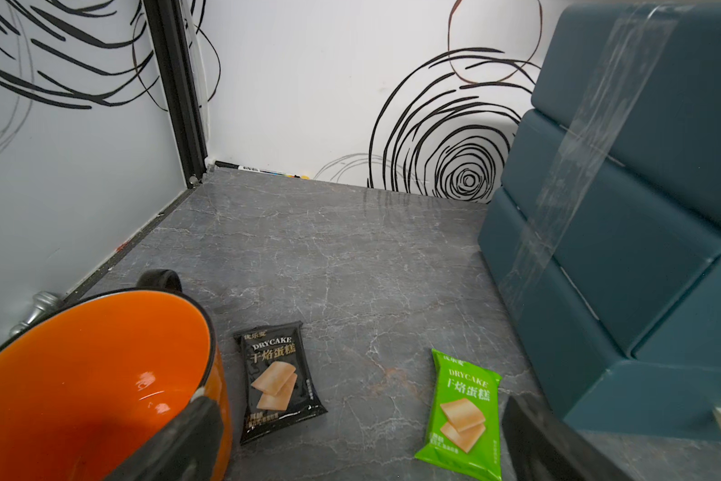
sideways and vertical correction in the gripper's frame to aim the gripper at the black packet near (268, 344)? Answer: left 2.6 in / down 3.1 in
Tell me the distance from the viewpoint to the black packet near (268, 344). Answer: 8.7 in
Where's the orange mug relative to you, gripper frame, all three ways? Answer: left 5.6 in / down 2.5 in / forward 1.7 in
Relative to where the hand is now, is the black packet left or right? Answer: left
